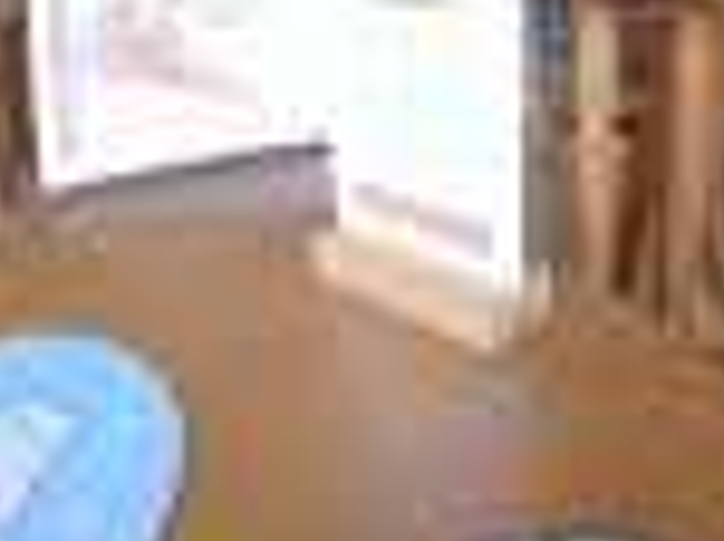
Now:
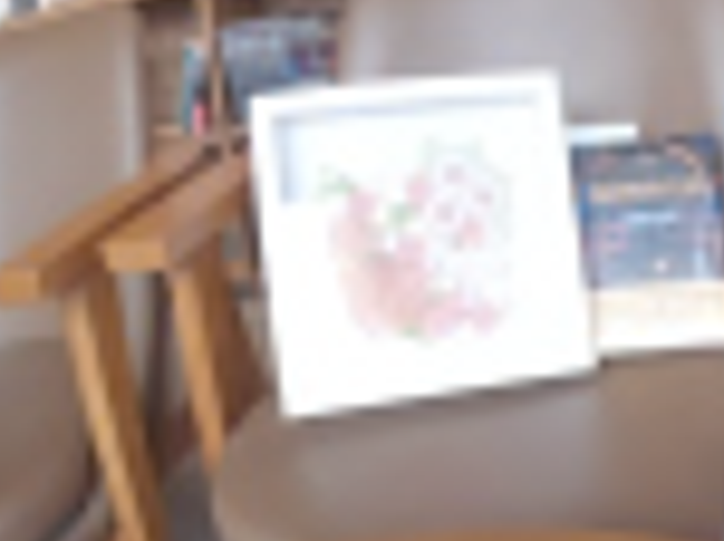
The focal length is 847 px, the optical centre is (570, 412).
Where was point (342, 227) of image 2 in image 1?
[107, 14]
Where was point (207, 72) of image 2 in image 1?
out of view
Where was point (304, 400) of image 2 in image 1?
[61, 172]
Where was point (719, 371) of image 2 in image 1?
hidden
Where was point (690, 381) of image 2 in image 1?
hidden
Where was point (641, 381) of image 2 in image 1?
hidden
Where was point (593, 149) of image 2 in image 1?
out of view
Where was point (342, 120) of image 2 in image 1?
out of view
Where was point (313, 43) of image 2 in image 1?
out of view
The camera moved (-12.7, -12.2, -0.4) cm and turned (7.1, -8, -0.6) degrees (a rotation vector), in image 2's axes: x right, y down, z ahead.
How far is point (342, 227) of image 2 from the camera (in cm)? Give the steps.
In image 1: (107, 14)
Lens distortion: too large to triangulate
Estimated depth ≈ 73.0 cm
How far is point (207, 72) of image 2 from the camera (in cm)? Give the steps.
In image 1: out of view, so can't triangulate
Estimated depth ≈ 166.2 cm
